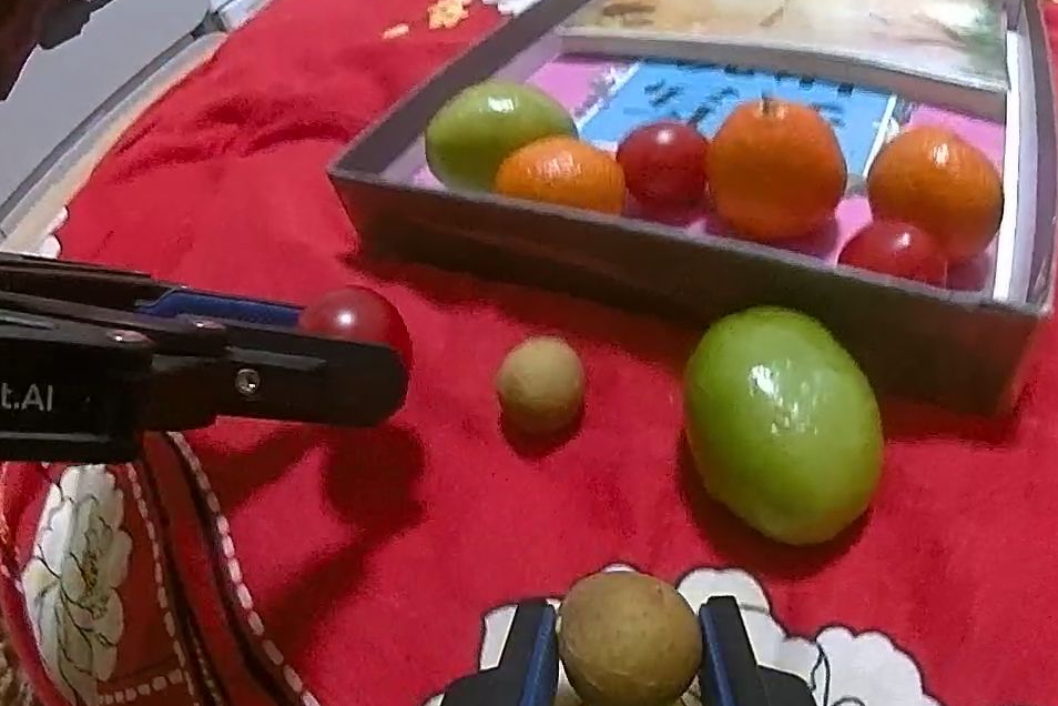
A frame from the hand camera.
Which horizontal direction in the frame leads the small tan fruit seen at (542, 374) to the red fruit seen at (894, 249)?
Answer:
right
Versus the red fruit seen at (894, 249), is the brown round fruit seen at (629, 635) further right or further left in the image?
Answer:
left
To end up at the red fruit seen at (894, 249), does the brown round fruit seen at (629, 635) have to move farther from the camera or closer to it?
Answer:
farther
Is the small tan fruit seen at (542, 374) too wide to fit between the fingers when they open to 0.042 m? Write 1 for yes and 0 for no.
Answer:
0
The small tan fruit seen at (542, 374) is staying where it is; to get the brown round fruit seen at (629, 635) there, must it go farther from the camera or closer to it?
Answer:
farther
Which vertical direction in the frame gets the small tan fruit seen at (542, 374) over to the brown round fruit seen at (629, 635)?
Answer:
down
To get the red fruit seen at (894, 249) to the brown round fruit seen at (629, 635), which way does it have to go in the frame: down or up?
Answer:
down
